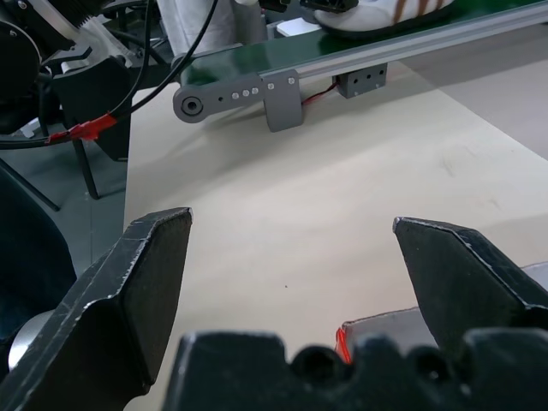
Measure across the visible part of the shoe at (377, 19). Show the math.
Actual span ≈ 14.6 cm
Endpoints: (317, 19), (437, 19)
Apparent span = 437 - 317 = 120 px
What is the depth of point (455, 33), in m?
0.386
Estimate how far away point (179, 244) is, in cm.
9.2
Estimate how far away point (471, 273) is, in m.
0.070
